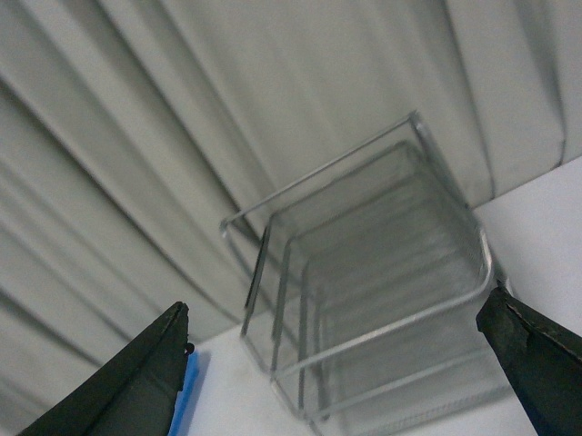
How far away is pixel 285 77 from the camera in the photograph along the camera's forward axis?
1.678ft

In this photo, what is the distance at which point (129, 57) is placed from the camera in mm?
517

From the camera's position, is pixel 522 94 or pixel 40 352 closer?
pixel 522 94

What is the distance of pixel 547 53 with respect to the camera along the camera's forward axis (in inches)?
19.67

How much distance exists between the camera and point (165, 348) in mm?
83

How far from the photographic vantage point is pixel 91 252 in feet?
2.145

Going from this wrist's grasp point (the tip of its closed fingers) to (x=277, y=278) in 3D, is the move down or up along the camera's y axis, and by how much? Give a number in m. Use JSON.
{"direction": "down", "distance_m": 0.058}

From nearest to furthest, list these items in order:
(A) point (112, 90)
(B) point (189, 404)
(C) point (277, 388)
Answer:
(C) point (277, 388) < (A) point (112, 90) < (B) point (189, 404)

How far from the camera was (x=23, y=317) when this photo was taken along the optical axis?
28.72 inches

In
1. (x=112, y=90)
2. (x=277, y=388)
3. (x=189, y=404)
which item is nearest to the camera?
(x=277, y=388)

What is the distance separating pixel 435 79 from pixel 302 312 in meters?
0.387

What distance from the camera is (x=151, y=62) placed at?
497 millimetres

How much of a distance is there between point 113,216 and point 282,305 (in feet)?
1.160

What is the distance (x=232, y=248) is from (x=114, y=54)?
0.318 meters

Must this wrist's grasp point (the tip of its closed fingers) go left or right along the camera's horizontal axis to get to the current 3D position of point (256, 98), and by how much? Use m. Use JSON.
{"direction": "left", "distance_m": 0.058}

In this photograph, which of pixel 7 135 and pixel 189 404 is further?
pixel 189 404

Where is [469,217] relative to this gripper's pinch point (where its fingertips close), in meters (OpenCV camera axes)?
(0.152, -0.027, 0.223)

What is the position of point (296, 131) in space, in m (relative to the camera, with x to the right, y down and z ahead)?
(0.007, -0.138, 0.550)

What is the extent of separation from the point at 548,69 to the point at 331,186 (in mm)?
350

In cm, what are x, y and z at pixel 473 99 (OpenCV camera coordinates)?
(26.8, -18.1, 52.9)

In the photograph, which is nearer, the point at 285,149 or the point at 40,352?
the point at 285,149

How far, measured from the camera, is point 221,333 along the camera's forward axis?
76.3cm

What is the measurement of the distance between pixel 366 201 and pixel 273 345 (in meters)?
0.308

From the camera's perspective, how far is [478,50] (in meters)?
0.492

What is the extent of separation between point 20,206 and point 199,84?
1.204ft

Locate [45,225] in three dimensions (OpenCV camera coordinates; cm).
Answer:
(-42.4, 0.6, 61.9)

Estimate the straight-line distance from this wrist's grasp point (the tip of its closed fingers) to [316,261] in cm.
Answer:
56.4
